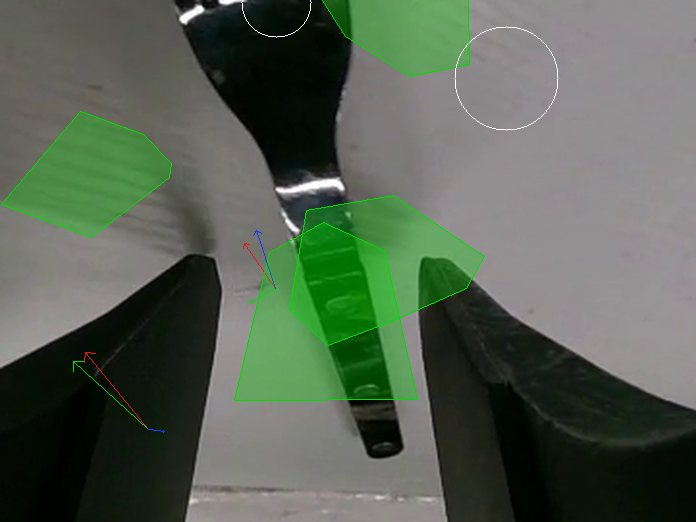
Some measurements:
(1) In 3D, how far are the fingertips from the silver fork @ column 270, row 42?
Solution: Around 5 centimeters
